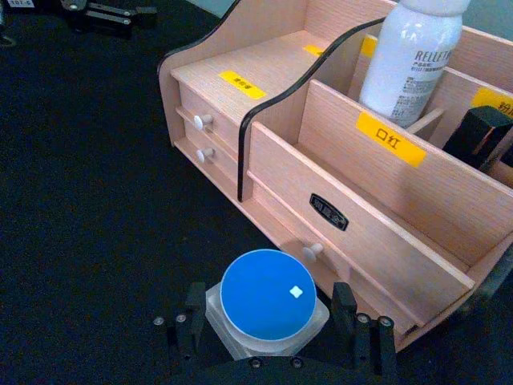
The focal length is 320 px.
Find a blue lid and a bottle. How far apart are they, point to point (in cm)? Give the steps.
Blue lid: pixel (268, 289), depth: about 17.6 cm
Bottle: pixel (421, 31), depth: about 17.4 cm
Offset in the image plane: about 16.7 cm
Depth offset = 17.6 - 17.4 = 0.2 cm
Straight-line distance = sqrt(offset in the image plane^2 + depth offset^2) = sqrt(16.7^2 + 0.2^2) = 16.7 cm
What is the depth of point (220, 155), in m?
0.288
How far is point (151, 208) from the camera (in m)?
0.279
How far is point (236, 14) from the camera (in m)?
0.288
